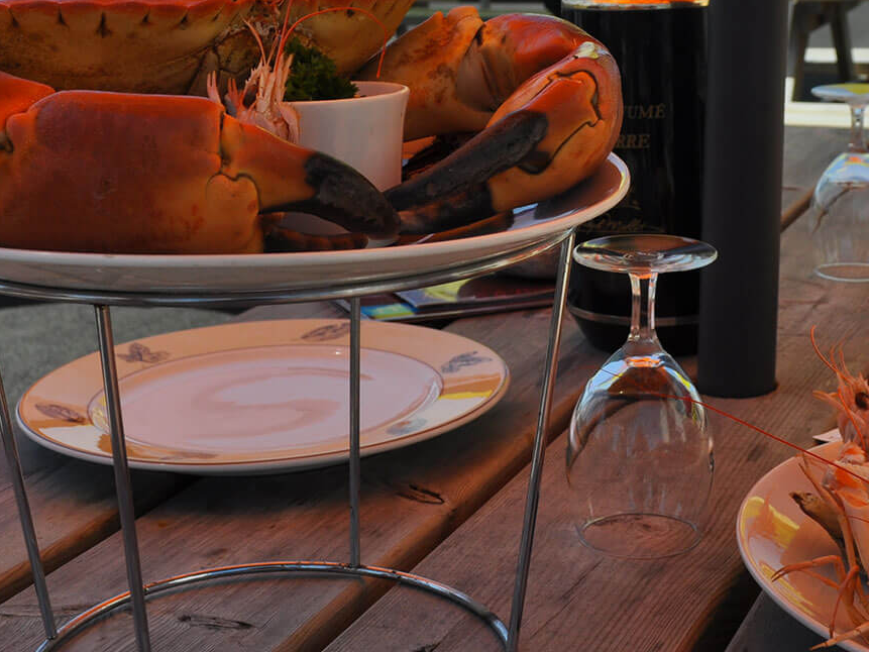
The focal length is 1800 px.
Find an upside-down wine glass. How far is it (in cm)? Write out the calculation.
Pixel: (639, 420)
Edges: (639, 555), (643, 233)
Apparent size = √((643 − 639)² + (555 − 233)²) = 322 px
Real size ≈ 15.5 cm
Depth = focal length × real size / apparent size = 1800 × 15.5 / 322 = 86.6 cm
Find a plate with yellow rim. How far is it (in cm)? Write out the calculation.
Pixel: (266, 397)
Edges: (15, 416), (507, 377)
Apparent size = √((507 − 15)² + (416 − 377)²) = 494 px
Real size ≈ 27.7 cm
Depth = focal length × real size / apparent size = 1800 × 27.7 / 494 = 100.9 cm
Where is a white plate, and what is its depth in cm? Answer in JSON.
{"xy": [207, 273], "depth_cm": 59.9}
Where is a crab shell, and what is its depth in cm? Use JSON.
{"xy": [170, 26], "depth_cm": 68.7}
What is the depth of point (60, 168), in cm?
61.0
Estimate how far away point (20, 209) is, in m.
0.617
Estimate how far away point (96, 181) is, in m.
0.608
